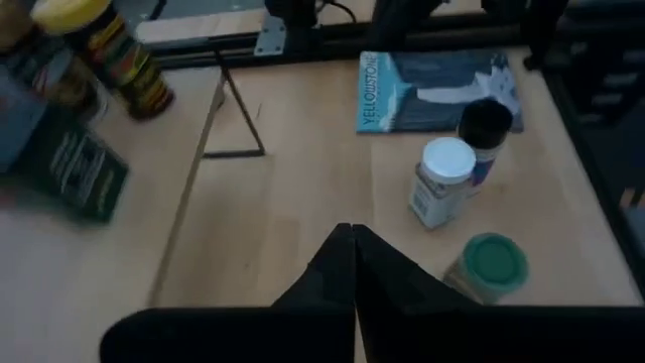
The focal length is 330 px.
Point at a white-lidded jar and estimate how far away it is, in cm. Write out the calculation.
Position in the image: (444, 167)
Opposite edges: (415, 176), (469, 188)
Span in pixels = √((469 − 415)² + (188 − 176)²) = 55 px
Physical span ≈ 5.0 cm
Depth = focal length × physical span ÷ span in pixels = 330 × 5.0 ÷ 55 = 30.0 cm
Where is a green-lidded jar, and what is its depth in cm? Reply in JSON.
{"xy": [487, 273], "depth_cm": 23.1}
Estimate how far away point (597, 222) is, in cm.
34.5
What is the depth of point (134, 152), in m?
0.291
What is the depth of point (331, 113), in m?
0.486
